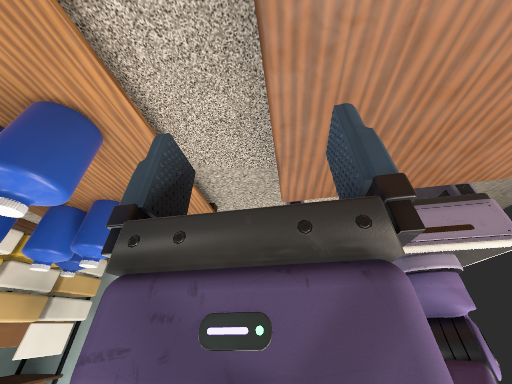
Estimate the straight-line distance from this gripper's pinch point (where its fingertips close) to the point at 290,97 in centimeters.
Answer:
22.5

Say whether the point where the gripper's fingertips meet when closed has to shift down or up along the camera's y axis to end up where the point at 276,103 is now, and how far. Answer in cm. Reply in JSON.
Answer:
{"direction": "up", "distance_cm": 11.2}

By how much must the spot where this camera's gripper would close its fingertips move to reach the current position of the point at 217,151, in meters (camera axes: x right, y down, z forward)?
(-0.291, -0.277, 1.372)

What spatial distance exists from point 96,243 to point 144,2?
1560 mm

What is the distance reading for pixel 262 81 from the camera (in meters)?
1.072

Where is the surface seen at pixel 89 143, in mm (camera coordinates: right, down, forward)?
(-866, -252, 1024)

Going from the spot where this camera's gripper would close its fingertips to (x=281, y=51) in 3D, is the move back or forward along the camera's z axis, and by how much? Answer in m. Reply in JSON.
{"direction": "forward", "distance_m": 0.130}

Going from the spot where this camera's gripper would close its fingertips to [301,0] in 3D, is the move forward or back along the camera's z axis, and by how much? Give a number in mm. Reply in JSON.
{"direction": "forward", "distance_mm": 90}

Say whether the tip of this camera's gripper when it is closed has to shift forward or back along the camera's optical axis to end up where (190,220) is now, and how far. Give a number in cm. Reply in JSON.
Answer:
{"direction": "back", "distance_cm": 5.5}

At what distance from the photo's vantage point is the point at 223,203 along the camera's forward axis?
2.145m

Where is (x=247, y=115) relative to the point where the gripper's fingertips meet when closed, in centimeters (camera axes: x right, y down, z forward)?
(-5.2, -45.3, 111.7)

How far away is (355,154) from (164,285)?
0.285ft

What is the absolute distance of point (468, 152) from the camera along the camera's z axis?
1.380 ft

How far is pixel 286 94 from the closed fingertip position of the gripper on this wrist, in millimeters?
221

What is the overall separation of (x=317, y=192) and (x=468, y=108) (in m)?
0.315

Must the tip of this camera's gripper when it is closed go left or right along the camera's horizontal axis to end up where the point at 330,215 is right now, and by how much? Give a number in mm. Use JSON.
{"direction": "right", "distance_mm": 26}

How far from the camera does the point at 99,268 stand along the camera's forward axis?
3315 mm

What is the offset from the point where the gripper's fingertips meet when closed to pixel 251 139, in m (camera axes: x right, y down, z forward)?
(-0.030, -0.344, 1.280)

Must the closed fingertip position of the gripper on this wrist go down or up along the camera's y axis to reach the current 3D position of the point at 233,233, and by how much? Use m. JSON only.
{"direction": "down", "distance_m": 0.045}

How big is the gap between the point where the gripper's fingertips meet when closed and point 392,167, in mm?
78
